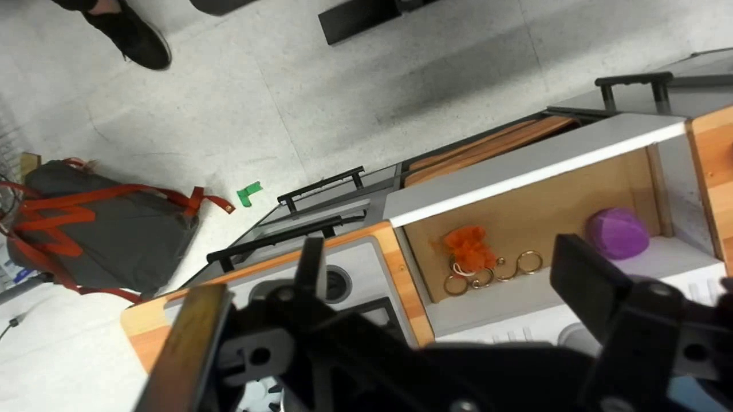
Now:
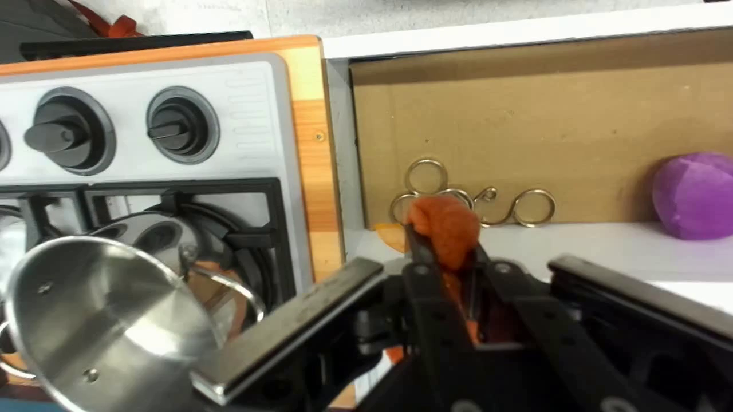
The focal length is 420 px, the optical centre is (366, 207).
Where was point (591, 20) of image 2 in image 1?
[520, 175]
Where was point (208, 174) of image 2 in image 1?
[349, 305]
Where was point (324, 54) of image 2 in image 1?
[392, 225]
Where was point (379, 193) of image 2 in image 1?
[435, 279]
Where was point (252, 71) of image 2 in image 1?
[362, 248]
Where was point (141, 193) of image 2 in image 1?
hidden
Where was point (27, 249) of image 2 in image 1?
hidden
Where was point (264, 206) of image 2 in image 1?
[385, 313]
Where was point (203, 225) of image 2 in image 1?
hidden
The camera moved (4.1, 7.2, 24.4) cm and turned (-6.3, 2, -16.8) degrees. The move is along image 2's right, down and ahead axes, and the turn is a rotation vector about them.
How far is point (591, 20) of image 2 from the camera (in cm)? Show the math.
Match in image 1: (520, 175)
Lens distortion: small
With the camera's turn undone = (520, 175) rotated by (6.3, -2, 16.8) degrees = (514, 173)
Parallax in y = 173 - 20 = 153 px
Pixels from centre = 173 - 207 = -34 px
Depth = (focal length · move down - pixels from centre · move ahead) / parallax = (420 · 7.2 - (-34) · 24.4) / 153 = (3024 - (-829.6)) / 153 = 3853.6 / 153 = 25.2 cm
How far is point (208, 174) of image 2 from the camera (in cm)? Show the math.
Match in image 1: (349, 305)
Lens distortion: small
With the camera's turn undone = (349, 305) rotated by (6.3, -2, 16.8) degrees = (314, 247)
Parallax in x = 314 - 208 = 106 px
Pixels from centre = 314 - 366 = -52 px
Depth = (focal length · move right - pixels from centre · move ahead) / parallax = (420 · 4.1 - (-52) · 24.4) / 106 = (1722 - (-1268.8)) / 106 = 2990.8 / 106 = 28.2 cm
